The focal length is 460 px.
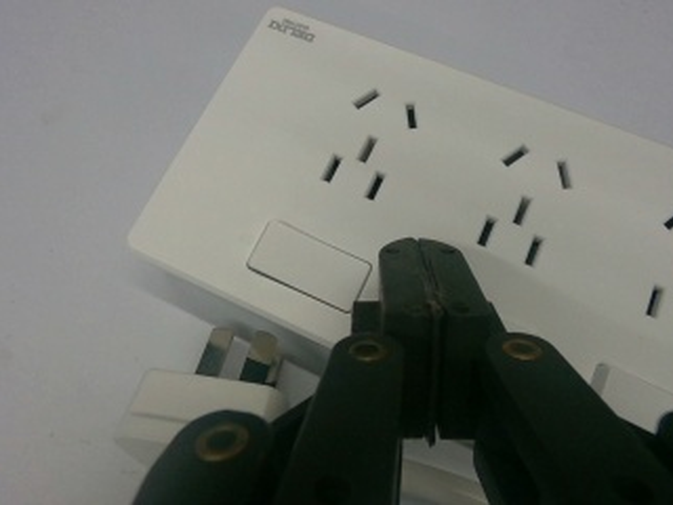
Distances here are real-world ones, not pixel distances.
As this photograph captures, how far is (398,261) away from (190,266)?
0.06 m

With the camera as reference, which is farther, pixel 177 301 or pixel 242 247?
pixel 177 301

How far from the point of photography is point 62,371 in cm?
14.1

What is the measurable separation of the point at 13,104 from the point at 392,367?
175 millimetres

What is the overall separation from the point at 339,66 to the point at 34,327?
121 millimetres

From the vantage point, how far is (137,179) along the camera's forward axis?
158mm

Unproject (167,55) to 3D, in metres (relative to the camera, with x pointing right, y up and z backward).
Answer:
(-0.061, 0.072, -0.171)

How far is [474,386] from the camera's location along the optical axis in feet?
0.24

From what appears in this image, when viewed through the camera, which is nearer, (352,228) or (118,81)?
(352,228)

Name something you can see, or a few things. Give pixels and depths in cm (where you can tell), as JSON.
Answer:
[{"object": "white plug", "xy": [207, 405]}, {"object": "rocker switch", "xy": [308, 264], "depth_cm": 11.7}, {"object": "white power strip", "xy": [518, 167], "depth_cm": 11.8}]

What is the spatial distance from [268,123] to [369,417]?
3.72 inches

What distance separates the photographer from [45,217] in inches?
6.18

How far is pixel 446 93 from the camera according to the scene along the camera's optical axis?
0.13 metres

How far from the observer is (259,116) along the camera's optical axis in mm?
131

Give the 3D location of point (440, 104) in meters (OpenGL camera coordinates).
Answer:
(0.029, 0.041, -0.126)

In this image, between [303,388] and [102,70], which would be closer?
[303,388]

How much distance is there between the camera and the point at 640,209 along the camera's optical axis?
11.1 cm

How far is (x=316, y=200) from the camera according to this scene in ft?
0.40
